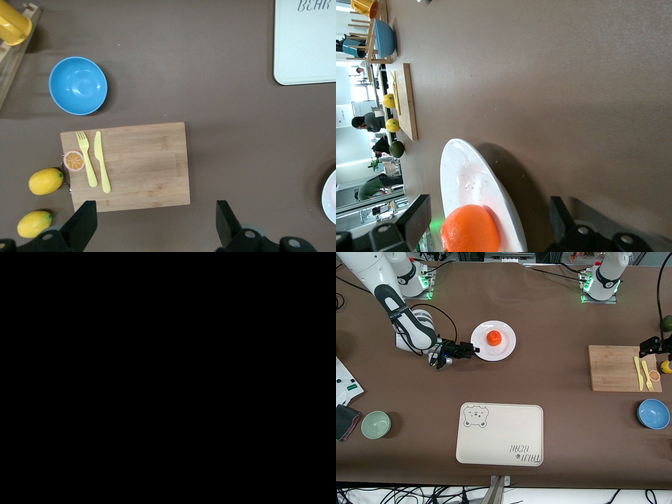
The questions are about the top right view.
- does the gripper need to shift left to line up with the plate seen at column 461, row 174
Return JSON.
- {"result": true}
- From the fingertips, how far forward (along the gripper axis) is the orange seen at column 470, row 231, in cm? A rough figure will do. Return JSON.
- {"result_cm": 5}
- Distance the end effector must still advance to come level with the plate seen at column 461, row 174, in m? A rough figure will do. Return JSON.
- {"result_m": 0.13}
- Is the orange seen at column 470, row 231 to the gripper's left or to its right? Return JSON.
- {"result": "left"}
